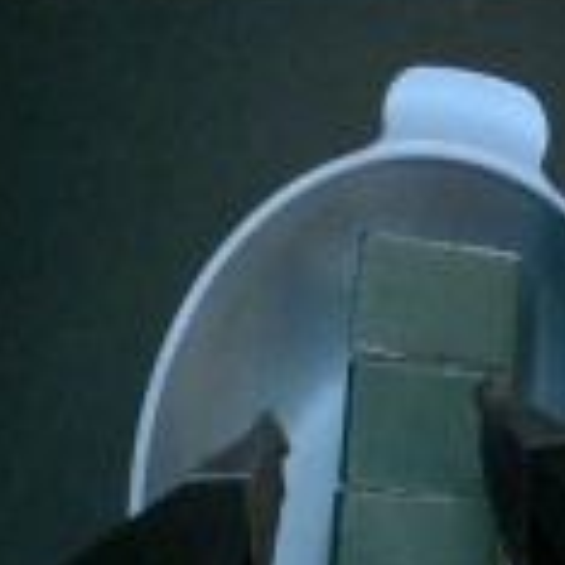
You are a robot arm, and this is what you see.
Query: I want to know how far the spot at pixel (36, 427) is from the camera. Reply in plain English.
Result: Its depth is about 24.0 centimetres.
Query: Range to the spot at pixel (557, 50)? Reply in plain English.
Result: It's 25.4 centimetres away.
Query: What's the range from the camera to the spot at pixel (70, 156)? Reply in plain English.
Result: It's roughly 26.7 centimetres from the lens.
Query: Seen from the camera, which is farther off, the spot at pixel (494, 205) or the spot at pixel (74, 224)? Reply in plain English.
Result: That would be the spot at pixel (74, 224).
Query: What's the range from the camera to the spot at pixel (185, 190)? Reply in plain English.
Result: About 25.7 centimetres from the camera.
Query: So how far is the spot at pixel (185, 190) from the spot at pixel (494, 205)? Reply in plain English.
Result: Around 11.2 centimetres.
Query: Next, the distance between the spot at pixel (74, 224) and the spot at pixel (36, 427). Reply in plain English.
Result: Close to 5.2 centimetres.
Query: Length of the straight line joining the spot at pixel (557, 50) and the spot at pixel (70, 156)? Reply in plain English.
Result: I'd say 16.9 centimetres.
